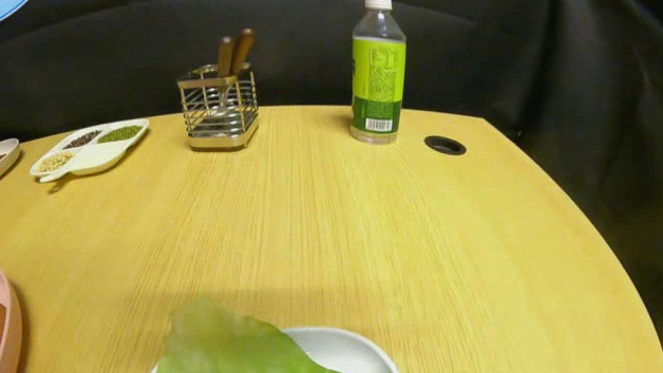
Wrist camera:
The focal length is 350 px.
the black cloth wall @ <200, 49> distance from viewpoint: 53 centimeters
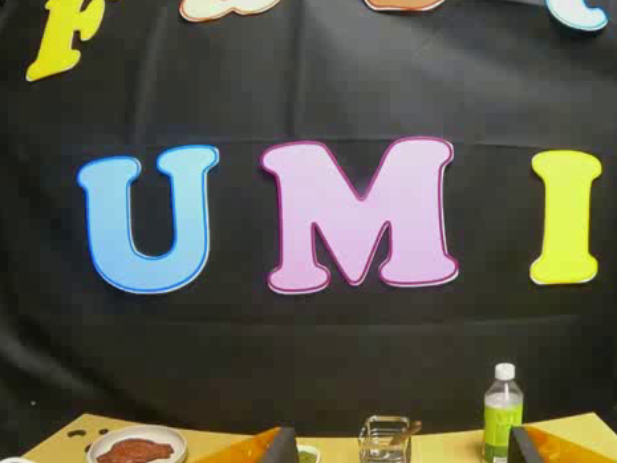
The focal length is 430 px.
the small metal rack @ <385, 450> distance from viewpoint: 58 centimeters
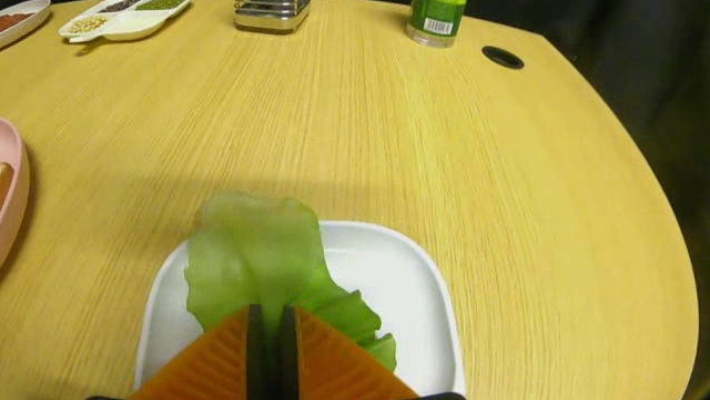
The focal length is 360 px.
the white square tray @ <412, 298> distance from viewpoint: 17 centimeters
